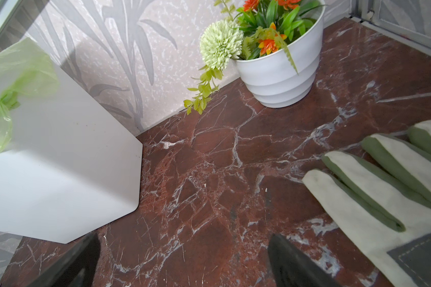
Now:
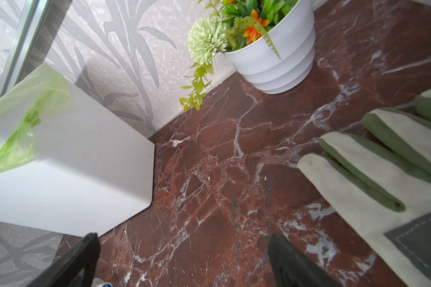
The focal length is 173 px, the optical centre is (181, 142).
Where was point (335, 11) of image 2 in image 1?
[331, 39]
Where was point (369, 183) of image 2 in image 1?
[371, 203]
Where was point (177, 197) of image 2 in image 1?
[169, 203]
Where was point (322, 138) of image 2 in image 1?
[326, 156]
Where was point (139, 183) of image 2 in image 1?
[126, 186]
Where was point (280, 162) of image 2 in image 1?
[281, 175]
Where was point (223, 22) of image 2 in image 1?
[240, 29]
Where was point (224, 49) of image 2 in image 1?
[238, 57]
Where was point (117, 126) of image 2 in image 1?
[106, 120]
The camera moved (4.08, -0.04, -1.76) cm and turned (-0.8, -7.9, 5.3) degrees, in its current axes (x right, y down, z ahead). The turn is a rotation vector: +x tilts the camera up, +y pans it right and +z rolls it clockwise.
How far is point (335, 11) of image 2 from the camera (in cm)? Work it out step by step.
In image 1: (331, 39)
Lens distortion: small, but non-square pixels can throw off triangulation
Estimated depth: about 30.5 cm
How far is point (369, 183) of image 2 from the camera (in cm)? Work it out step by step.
In image 1: (371, 203)
Lens distortion: small, but non-square pixels can throw off triangulation
Estimated depth: about 16.7 cm
